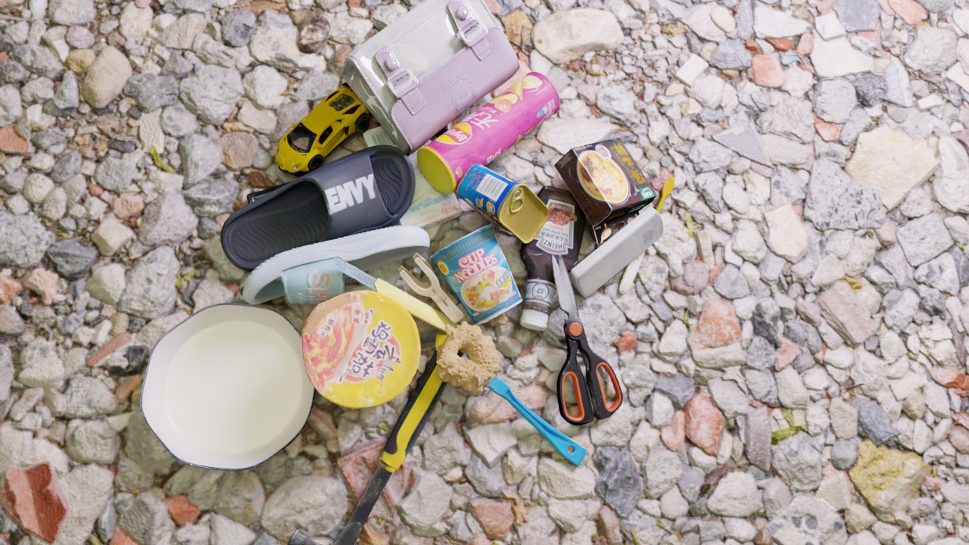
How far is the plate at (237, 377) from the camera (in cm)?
86.2
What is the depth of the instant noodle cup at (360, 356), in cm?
85.8
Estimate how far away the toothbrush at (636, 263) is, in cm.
99.0
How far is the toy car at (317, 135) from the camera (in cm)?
93.9
